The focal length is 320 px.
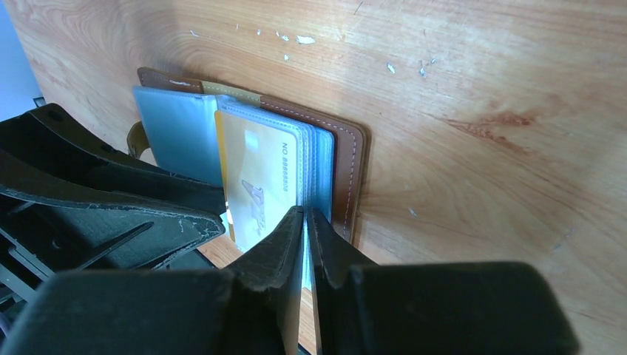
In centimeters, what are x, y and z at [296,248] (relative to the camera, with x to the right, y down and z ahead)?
(-0.4, 2.3, 10.0)

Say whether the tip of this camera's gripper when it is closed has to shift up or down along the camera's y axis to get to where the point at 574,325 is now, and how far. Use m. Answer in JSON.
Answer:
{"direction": "down", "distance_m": 0.029}

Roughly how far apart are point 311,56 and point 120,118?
0.251 m

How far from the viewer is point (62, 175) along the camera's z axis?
17.6 centimetres

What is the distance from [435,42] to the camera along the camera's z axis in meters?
0.093

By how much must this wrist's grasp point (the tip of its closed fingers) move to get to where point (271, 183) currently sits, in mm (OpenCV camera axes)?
(-13, -14, 3)

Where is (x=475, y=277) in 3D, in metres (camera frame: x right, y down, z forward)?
(0.017, 0.011, 0.033)

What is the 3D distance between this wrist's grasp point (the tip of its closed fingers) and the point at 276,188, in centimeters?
1.6

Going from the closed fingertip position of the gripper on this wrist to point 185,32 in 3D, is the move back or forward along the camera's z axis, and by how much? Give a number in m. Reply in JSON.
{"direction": "forward", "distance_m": 0.023}

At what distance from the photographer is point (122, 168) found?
178 millimetres

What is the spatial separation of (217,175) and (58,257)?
0.284 ft

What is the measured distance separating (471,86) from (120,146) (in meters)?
0.343

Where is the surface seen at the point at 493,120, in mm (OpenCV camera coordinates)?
(53, -16, 91)

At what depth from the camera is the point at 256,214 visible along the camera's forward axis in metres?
0.171

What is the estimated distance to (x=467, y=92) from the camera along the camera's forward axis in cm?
9.2

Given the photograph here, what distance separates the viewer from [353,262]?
0.082m

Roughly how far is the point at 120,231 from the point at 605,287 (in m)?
0.194

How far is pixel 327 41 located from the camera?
117 millimetres

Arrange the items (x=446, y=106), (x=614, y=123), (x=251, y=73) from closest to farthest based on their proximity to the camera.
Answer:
1. (x=614, y=123)
2. (x=446, y=106)
3. (x=251, y=73)

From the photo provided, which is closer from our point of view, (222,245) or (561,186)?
(561,186)

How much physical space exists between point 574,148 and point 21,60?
2.219 ft

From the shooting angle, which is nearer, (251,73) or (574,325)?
(574,325)

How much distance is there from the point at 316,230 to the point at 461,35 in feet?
0.246

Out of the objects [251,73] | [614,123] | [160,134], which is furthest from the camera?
[160,134]

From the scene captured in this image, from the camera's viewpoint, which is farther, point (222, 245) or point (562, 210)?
point (222, 245)

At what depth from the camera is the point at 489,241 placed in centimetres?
10.6

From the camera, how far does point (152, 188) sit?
0.593 feet
